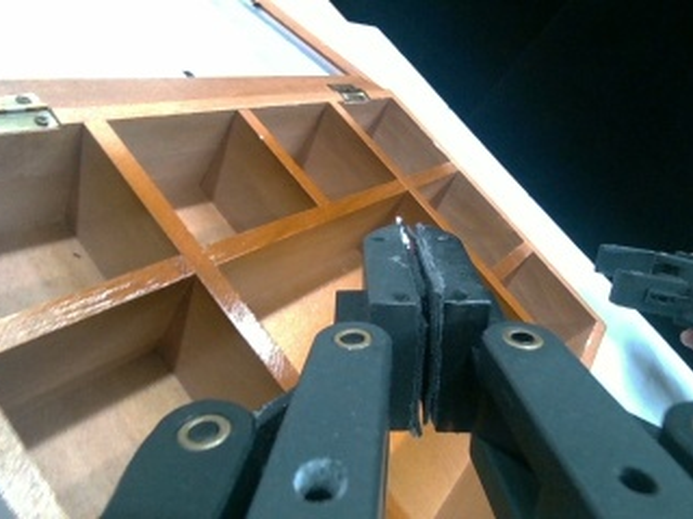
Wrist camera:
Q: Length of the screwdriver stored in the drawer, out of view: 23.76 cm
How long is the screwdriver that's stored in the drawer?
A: 23.76 cm
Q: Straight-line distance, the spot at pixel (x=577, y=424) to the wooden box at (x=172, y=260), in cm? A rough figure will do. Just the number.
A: 12
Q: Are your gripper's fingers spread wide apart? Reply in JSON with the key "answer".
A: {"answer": "no"}
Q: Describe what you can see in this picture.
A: A black gripper with its fingers together is held over an open wooden box divided into compartments, with a white surface and a dark area beyond it.
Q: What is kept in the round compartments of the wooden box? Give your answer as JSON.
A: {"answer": "The compartments aren't round; they have straight sides and corners, and those that can be seen into look empty."}
